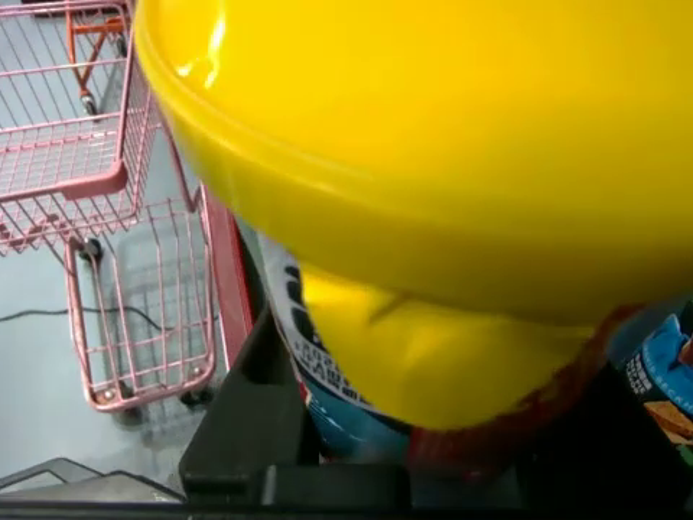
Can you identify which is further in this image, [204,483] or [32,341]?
[32,341]

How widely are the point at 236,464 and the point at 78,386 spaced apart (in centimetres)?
139.5

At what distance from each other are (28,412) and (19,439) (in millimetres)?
67

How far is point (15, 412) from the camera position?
4.044 ft

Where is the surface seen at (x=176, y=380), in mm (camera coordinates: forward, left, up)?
(1208, 418, -298)

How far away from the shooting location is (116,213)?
71.4cm

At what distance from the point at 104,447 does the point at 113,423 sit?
54mm

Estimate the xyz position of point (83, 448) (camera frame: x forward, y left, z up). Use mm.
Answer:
(1164, 622, -447)

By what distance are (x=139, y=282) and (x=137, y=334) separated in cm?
17.8

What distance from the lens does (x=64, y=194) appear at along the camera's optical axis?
64.9 centimetres

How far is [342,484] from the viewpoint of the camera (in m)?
0.065

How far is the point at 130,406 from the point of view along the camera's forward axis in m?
1.131

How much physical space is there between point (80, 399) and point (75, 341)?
0.534 ft

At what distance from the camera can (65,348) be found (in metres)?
1.329

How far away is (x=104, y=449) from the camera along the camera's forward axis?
1.156 m

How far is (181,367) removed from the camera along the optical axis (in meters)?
1.226

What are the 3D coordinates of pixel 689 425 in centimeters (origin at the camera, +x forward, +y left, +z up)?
(20.2, -14.9, -7.2)

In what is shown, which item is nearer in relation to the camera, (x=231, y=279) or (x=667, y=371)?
(x=667, y=371)

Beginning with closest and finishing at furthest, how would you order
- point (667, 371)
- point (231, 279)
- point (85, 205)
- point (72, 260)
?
point (667, 371), point (231, 279), point (85, 205), point (72, 260)

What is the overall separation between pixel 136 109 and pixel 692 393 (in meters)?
0.824

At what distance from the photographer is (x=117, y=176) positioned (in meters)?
0.659

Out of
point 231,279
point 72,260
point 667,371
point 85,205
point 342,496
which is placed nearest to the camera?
point 342,496

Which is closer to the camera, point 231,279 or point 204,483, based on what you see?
point 204,483
